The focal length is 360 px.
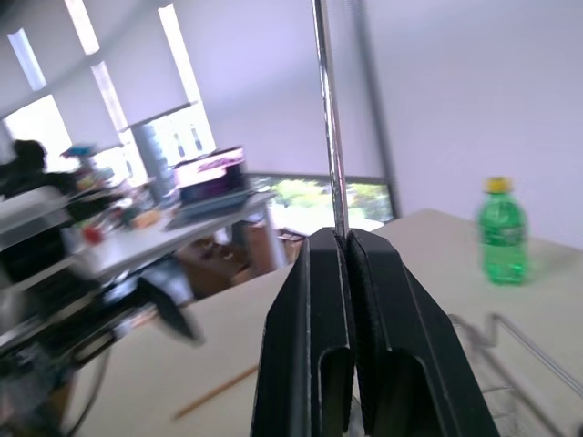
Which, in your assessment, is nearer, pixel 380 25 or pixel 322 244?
pixel 322 244

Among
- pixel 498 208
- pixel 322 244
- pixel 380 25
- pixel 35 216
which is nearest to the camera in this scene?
pixel 322 244

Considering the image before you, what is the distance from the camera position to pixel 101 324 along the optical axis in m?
0.218

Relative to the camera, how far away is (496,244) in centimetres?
51.6

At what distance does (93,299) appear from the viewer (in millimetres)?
219

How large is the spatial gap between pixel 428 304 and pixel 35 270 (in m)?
0.218

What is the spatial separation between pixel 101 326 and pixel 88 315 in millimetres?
10

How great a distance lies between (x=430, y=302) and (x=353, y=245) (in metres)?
0.022

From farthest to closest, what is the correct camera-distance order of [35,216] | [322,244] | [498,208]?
[498,208]
[35,216]
[322,244]

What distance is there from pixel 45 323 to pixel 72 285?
0.025 m

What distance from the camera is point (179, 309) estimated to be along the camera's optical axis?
0.763ft

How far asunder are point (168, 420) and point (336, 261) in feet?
1.567

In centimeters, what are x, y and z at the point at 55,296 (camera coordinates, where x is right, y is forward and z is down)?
(-13.5, 20.8, 4.6)

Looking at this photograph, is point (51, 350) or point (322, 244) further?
point (51, 350)

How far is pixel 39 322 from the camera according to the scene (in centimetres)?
20.3

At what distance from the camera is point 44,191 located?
8.12 inches

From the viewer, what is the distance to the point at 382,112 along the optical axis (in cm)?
101.8

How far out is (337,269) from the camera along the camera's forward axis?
0.236 feet

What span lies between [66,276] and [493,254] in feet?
1.734

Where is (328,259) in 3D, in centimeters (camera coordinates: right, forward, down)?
(0.9, 7.5, 0.9)

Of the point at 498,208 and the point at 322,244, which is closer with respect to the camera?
the point at 322,244

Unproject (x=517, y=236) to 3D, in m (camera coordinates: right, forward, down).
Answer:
(0.339, 0.522, 0.027)

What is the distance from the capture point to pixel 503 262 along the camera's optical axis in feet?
1.711
